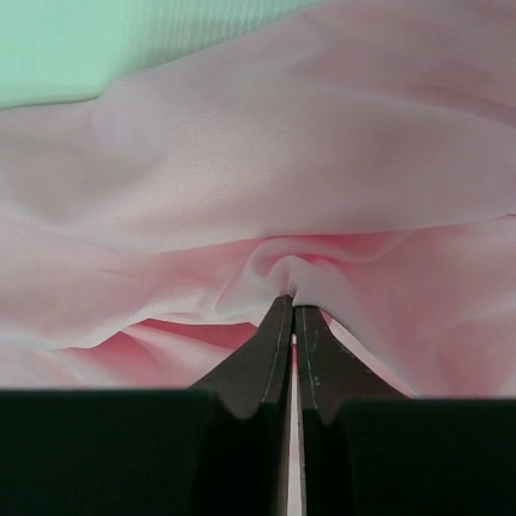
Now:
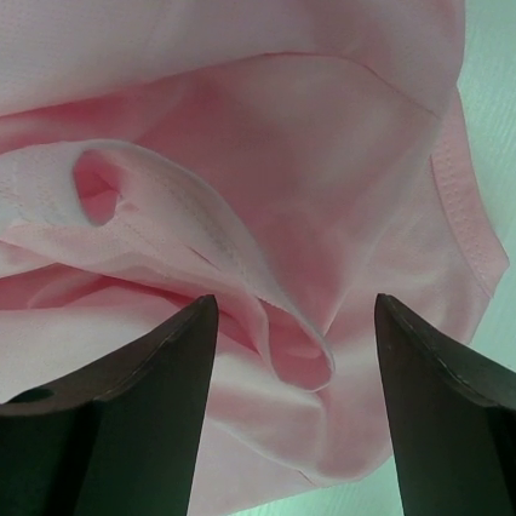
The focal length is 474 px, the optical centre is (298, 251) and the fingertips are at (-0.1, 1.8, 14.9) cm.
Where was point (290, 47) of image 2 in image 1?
[513, 211]
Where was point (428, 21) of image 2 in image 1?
out of view
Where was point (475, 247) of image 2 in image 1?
out of view
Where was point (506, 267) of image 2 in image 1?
out of view
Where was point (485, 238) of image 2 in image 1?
out of view
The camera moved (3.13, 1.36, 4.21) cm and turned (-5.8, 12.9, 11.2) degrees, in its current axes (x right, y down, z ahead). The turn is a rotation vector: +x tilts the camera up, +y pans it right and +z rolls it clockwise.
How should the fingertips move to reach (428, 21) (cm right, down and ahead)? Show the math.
Match in image 1: out of view, so can't triangulate
Depth by eye ≈ 13.6 cm
Right of the camera = (x − centre x) × depth / focal length = (428 − 298) × 13.6 / 474 = 3.7 cm
Down from the camera = (y − centre y) × depth / focal length = (21 − 251) × 13.6 / 474 = -6.6 cm
From the fingertips = (right, down, depth) − fingertips = (3.7, -6.6, 13.6) − (-0.1, 1.8, 14.9) = (3.8, -8.4, -1.3) cm
Would the fingertips close on that exact spot? no
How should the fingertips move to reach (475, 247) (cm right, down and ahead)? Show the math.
Match in image 1: out of view, so can't triangulate
Depth by eye ≈ 18.8 cm
Right of the camera = (x − centre x) × depth / focal length = (475 − 298) × 18.8 / 474 = 7.0 cm
Down from the camera = (y − centre y) × depth / focal length = (247 − 251) × 18.8 / 474 = -0.2 cm
From the fingertips = (right, down, depth) − fingertips = (7.0, -0.2, 18.8) − (-0.1, 1.8, 14.9) = (7.1, -2.0, 3.9) cm
Would the fingertips close on that exact spot? no
